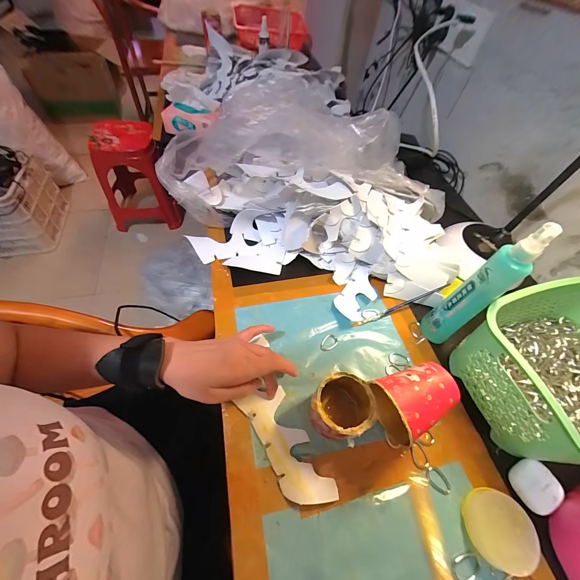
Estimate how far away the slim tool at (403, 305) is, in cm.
43.0
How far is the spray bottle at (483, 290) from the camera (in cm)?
34.1
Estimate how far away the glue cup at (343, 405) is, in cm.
32.3
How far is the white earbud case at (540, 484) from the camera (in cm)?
32.0
